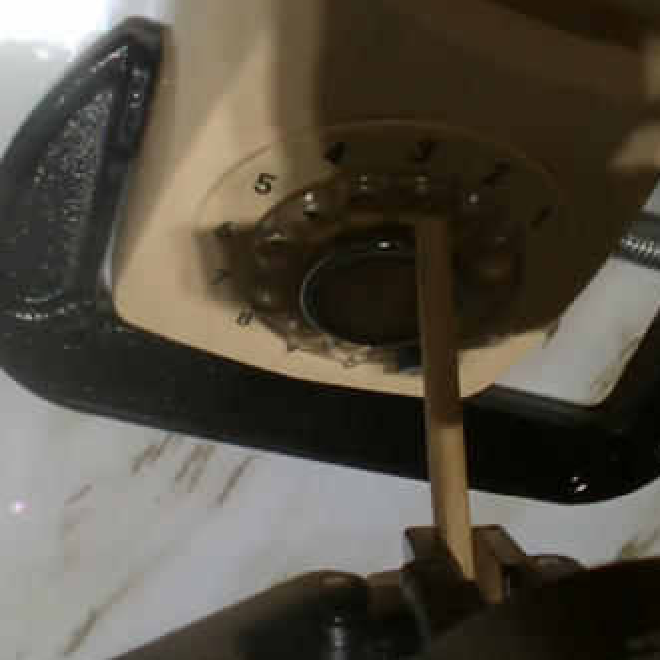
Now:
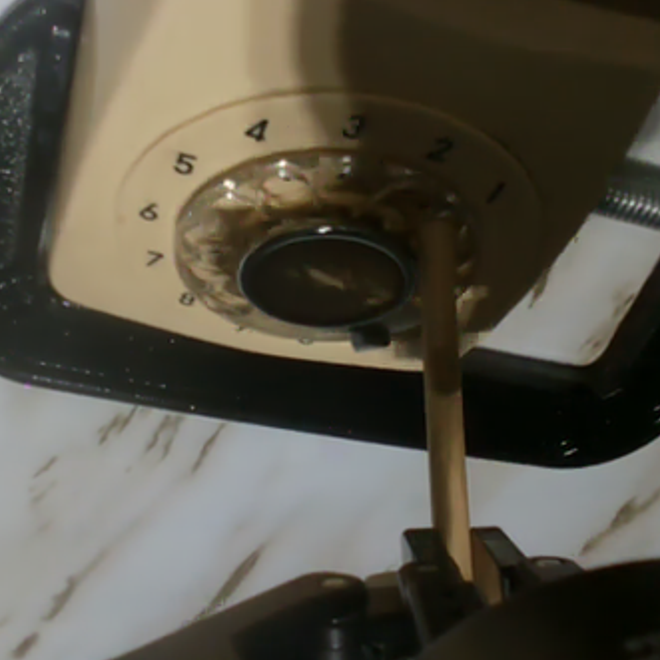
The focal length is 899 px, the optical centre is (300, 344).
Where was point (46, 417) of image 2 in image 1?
[84, 444]
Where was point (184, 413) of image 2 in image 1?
[216, 442]
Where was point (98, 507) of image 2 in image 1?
[125, 537]
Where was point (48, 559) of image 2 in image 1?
[72, 590]
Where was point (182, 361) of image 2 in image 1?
[219, 390]
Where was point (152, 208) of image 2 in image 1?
[227, 227]
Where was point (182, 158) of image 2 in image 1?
[262, 179]
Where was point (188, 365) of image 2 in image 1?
[225, 394]
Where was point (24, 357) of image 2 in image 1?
[71, 382]
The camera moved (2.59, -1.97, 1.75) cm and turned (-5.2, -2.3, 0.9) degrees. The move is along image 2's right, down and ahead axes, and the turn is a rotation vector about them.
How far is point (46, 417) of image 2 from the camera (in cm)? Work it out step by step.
Match in image 1: (84, 444)
Lens distortion: small
With the camera's turn undone = (84, 444) rotated by (5.2, 2.3, -0.9) degrees = (124, 365)
Shift in x = 124 - 46 = 78 px
Pixels from centre = 124 - 300 = -176 px
Depth = (focal length × move right - pixels from centre × move ahead) / shift = (899 × 2.59 - (-176) × 1.75) / 78 = (2328.41 - (-308)) / 78 = 2636.41 / 78 = 33.8 cm
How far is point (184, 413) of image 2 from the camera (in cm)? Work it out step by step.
Match in image 1: (216, 442)
Lens distortion: small
With the camera's turn undone = (216, 442) rotated by (5.2, 2.3, -0.9) degrees = (254, 361)
Shift in x = 254 - 184 = 70 px
Pixels from centre = 254 - 300 = -46 px
Depth = (focal length × move right - pixels from centre × move ahead) / shift = (899 × 2.59 - (-46) × 1.75) / 70 = (2328.41 - (-80.5)) / 70 = 2408.91 / 70 = 34.4 cm
